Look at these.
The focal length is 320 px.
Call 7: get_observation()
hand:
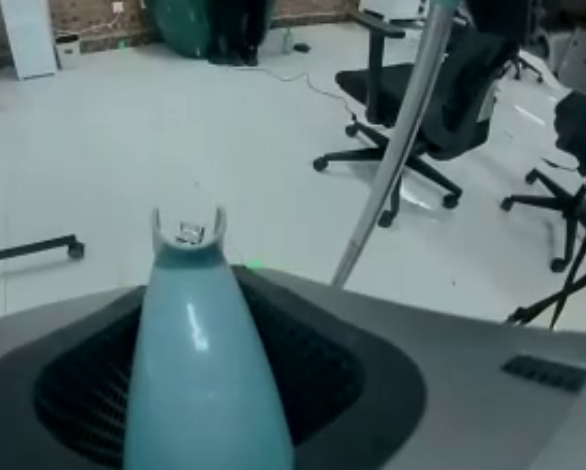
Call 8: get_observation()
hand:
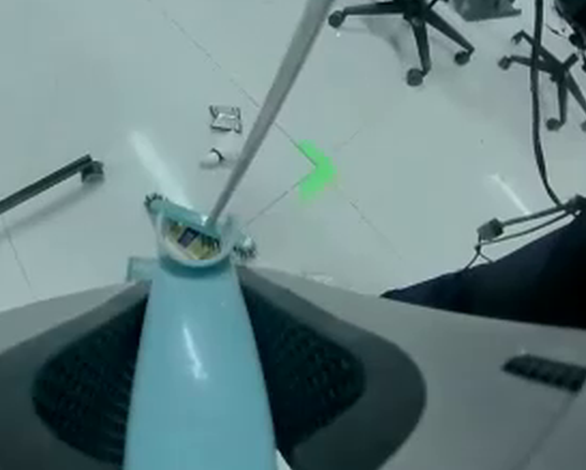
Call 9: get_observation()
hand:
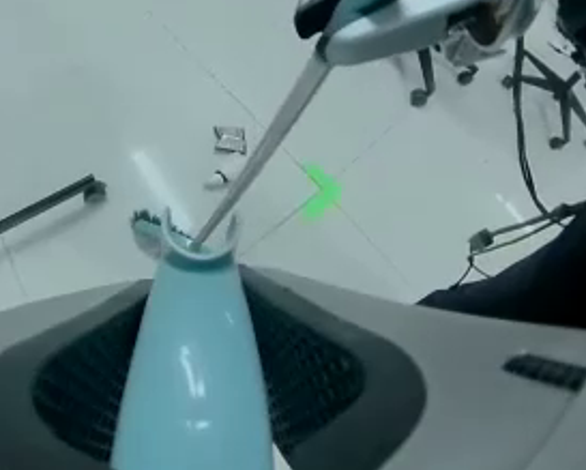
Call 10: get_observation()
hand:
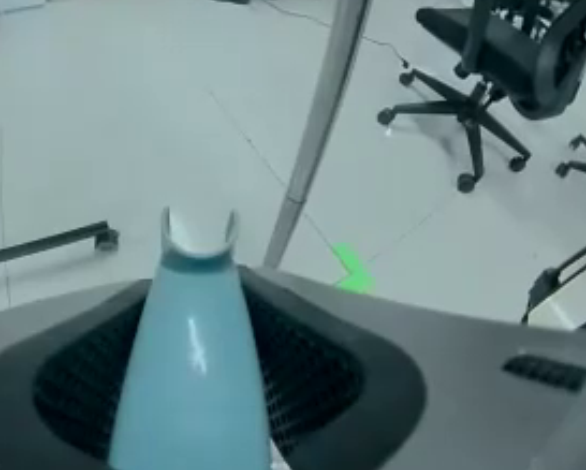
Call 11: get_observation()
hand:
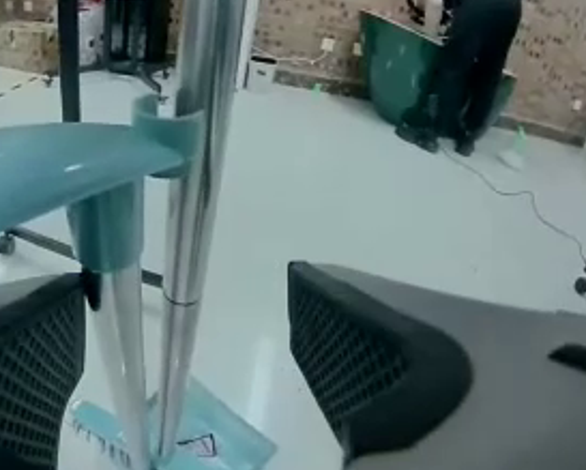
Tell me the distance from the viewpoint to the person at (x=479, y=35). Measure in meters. Around 1.54 m.
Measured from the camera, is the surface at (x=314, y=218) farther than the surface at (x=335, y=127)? No.
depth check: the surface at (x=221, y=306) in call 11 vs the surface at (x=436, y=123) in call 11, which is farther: The surface at (x=436, y=123) in call 11.
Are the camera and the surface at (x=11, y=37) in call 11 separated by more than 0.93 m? Yes.
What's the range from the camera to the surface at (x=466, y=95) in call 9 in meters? Around 1.29 m.
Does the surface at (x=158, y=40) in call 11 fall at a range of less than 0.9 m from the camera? No.
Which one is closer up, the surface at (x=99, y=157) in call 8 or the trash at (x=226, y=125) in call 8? The surface at (x=99, y=157) in call 8.
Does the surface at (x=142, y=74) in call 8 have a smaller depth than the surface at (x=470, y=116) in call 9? Yes.
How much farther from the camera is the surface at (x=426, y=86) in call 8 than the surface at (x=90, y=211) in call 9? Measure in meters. 0.47 m.
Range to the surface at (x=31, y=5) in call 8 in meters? Around 0.70 m.
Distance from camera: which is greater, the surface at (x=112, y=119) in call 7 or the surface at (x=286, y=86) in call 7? The surface at (x=286, y=86) in call 7.
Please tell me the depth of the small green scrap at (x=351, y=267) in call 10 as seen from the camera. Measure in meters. Around 0.89 m.
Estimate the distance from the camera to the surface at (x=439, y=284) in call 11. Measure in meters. Around 1.07 m.
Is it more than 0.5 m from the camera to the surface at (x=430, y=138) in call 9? Yes.
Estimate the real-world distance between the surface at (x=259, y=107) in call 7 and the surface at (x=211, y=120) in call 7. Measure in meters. Around 0.31 m.
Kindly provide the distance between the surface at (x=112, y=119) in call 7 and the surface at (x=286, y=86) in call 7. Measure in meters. Around 1.14 m.
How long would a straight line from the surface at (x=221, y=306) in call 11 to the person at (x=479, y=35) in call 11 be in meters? Around 1.87 m.
